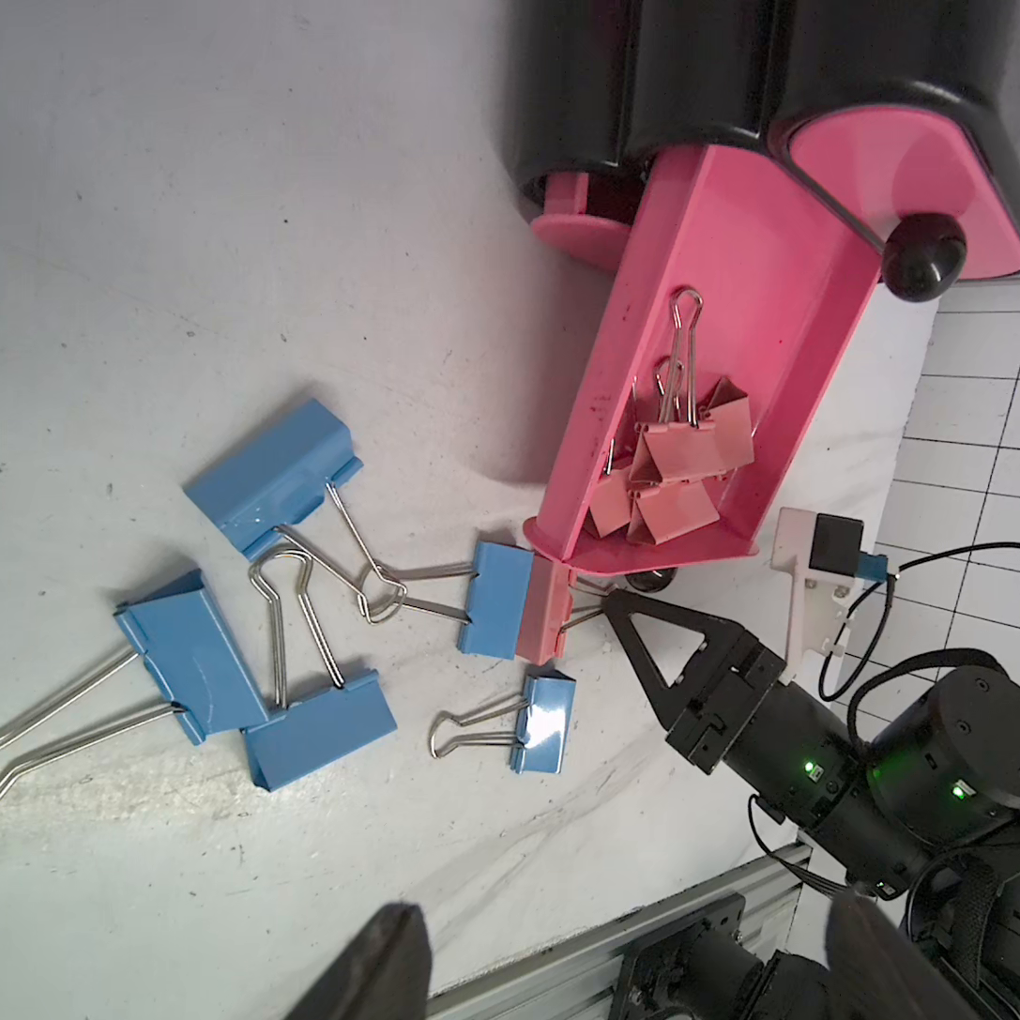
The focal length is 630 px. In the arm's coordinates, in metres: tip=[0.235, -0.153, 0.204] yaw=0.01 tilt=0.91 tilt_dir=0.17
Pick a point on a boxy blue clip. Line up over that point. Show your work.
Boxy blue clip: at (262, 490)
Going straight down, the gripper lands at: (163, 617)
Offset right in the picture: about 0.034 m
Offset up in the picture: about 0.032 m
Picture right, in the arm's axes = (cos(yaw), sin(yaw)) = (cos(0.01), sin(0.01)) = (1.000, 0.010)
Picture up, in the arm's axes = (-sin(yaw), cos(yaw)) = (-0.010, 1.000)
Move = offset right * picture right + offset up * picture up = 0.034 * (1.000, 0.010) + 0.032 * (-0.010, 1.000) = (0.034, 0.032) m
Target = tip + move = (0.235, -0.153) + (0.034, 0.032) = (0.269, -0.121) m
Distance to move = sqrt(0.034^2 + 0.032^2) = 0.047 m
Lined up already (within 0.02 m)? 0.047 >= 0.02, so no
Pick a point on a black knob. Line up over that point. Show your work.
Black knob: at (925, 248)
Going straight down, the gripper lands at: (163, 617)
Offset right in the picture: about 0.222 m
Offset up in the picture: about 0.105 m
Picture right, in the arm's axes = (cos(yaw), sin(yaw)) = (cos(0.01), sin(0.01)) = (1.000, 0.010)
Picture up, in the arm's axes = (-sin(yaw), cos(yaw)) = (-0.010, 1.000)
Move = offset right * picture right + offset up * picture up = 0.222 * (1.000, 0.010) + 0.105 * (-0.010, 1.000) = (0.221, 0.107) m
Target = tip + move = (0.235, -0.153) + (0.221, 0.107) = (0.456, -0.046) m
Distance to move = sqrt(0.221^2 + 0.107^2) = 0.246 m
Lined up already (within 0.02 m)? 0.246 >= 0.02, so no
